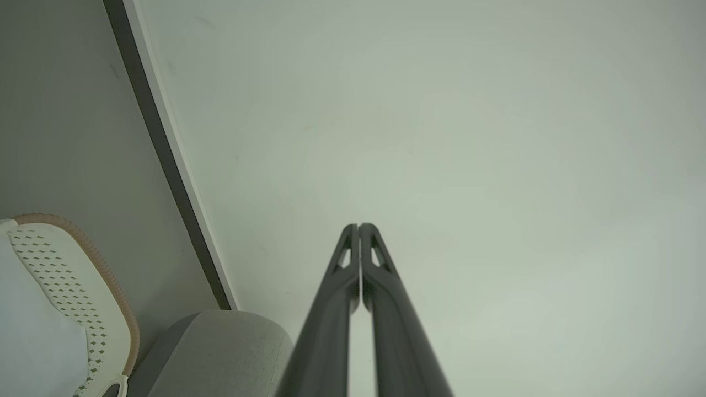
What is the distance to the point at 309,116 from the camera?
604mm

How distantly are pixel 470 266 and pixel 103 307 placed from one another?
0.860m

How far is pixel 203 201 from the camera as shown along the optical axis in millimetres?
735

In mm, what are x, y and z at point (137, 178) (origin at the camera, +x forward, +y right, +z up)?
(602, -494, 71)

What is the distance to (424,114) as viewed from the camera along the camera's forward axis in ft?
1.956

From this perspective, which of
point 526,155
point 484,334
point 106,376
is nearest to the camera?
point 106,376

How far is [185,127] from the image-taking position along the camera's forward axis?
62.5 centimetres

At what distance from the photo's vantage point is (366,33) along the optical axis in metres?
0.516

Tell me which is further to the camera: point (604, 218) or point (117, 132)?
point (604, 218)

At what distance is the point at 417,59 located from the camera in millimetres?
538

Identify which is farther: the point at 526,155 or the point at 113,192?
the point at 526,155

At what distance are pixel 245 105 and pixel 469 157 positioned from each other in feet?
1.739

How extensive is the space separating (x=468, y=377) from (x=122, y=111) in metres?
1.530

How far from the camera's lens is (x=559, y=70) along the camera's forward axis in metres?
0.536

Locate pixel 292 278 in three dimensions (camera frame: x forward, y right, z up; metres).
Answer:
(0.877, -0.197, -0.224)

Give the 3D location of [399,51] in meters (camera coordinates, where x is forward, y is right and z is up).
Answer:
(0.533, 0.092, 0.315)

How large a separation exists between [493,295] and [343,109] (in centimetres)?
76.8

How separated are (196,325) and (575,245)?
3.434ft

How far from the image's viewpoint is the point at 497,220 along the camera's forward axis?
0.735 meters

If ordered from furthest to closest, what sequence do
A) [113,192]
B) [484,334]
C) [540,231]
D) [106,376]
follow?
[484,334]
[540,231]
[113,192]
[106,376]

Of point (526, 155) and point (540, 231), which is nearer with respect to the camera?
point (526, 155)

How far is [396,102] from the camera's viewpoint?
58.4cm

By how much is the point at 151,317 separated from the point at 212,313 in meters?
0.141
